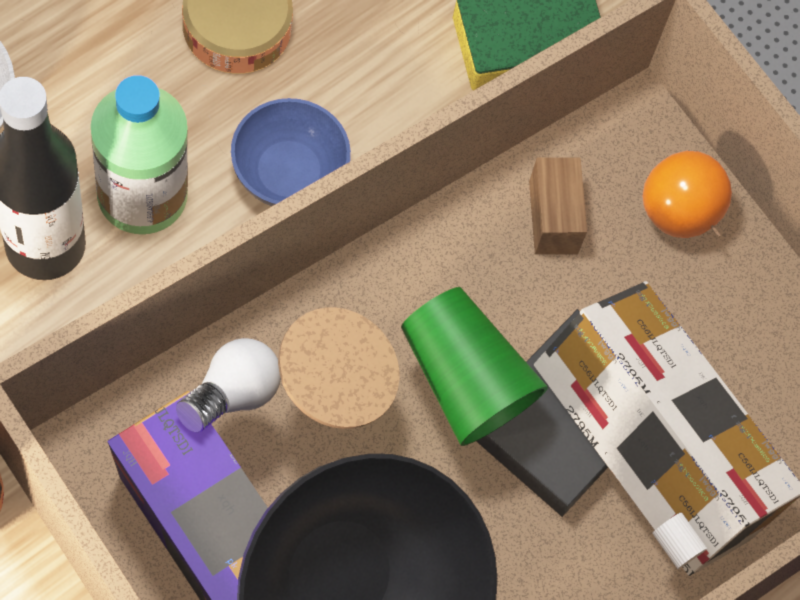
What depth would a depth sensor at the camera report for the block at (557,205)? roughly 1.61 m
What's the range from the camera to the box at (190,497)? roughly 1.44 m
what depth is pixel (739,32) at roughly 2.80 m
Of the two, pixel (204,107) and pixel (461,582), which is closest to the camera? pixel (461,582)
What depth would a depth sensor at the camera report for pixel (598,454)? roughly 1.55 m
